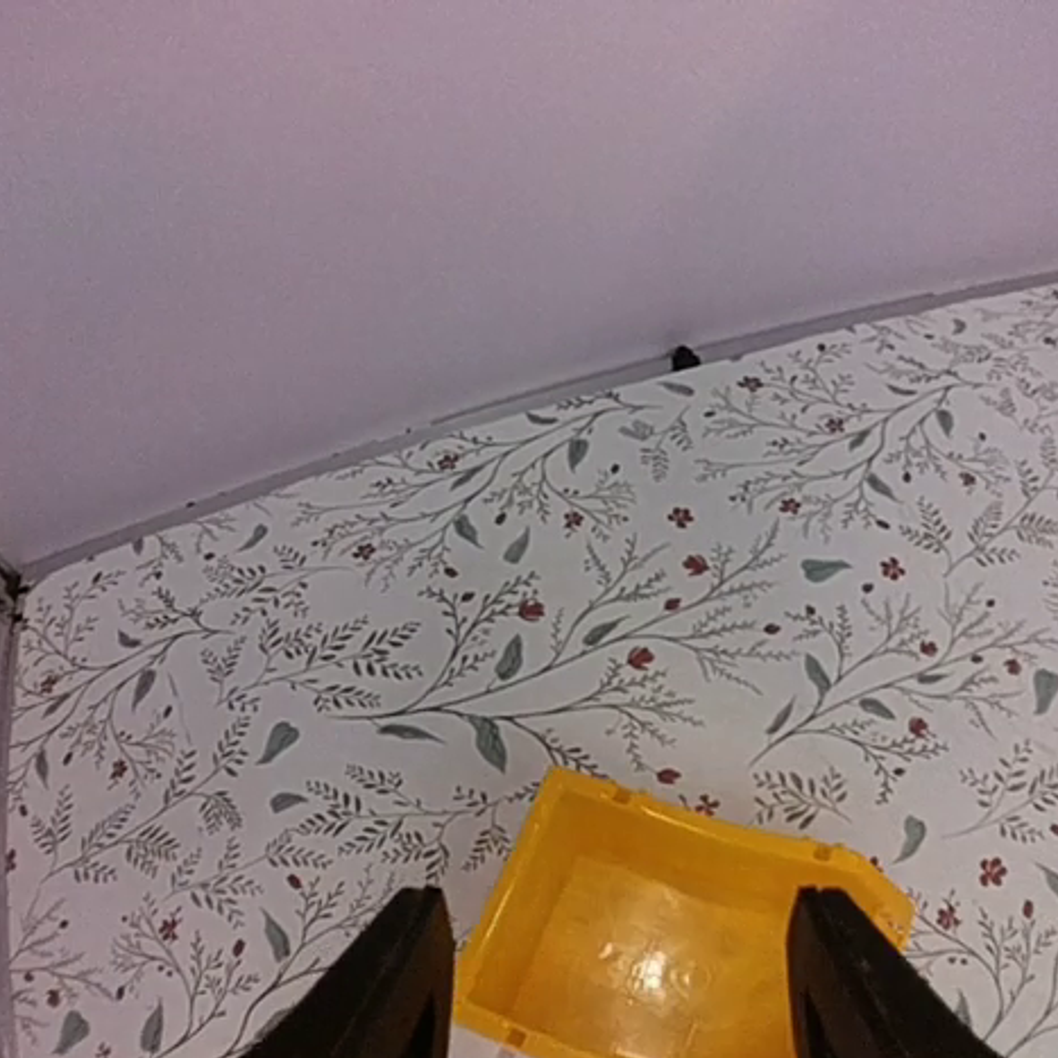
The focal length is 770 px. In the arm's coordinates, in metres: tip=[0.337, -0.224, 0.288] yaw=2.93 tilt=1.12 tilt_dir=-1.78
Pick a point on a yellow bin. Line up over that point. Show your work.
Yellow bin: at (621, 961)
Where the gripper would land: (632, 1019)
Offset right in the picture ≈ -0.004 m
Offset up in the picture ≈ 0.029 m
Picture right, in the arm's axes = (cos(yaw), sin(yaw)) = (cos(2.93), sin(2.93)) = (-0.978, 0.210)
Picture up, in the arm's axes = (-sin(yaw), cos(yaw)) = (-0.210, -0.978)
Move = offset right × picture right + offset up × picture up = -0.004 × (-0.978, 0.210) + 0.029 × (-0.210, -0.978) = (-0.002, -0.029) m
Goal = tip + move = (0.337, -0.224) + (-0.002, -0.029) = (0.335, -0.253) m
Distance to move = √((-0.002)² + (-0.029)²) = 0.029 m
Lined up before the move (within 0.02 m)? 0.029 ≥ 0.02, so no
